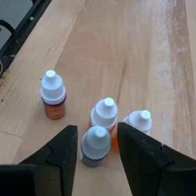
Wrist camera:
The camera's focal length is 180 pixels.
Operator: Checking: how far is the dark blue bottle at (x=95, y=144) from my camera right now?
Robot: 9.8 centimetres
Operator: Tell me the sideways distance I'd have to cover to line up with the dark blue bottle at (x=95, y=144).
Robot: left by 0.2 centimetres
